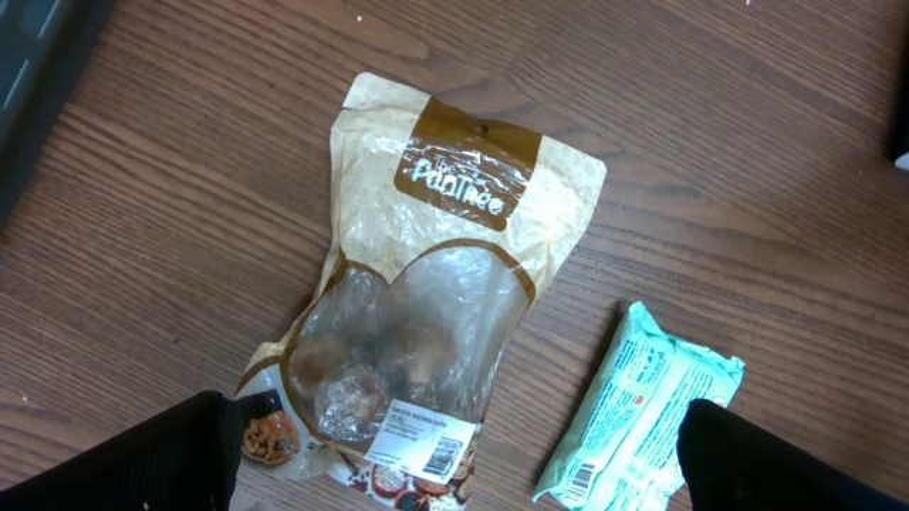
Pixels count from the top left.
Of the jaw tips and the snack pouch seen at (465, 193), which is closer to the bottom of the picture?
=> The jaw tips
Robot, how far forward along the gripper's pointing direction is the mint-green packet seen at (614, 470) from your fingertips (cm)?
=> 11
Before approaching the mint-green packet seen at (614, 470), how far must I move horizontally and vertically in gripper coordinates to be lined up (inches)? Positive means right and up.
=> [4, -6]
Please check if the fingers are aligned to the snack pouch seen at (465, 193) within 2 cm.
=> Yep
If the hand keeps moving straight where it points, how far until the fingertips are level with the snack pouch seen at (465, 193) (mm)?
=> 171
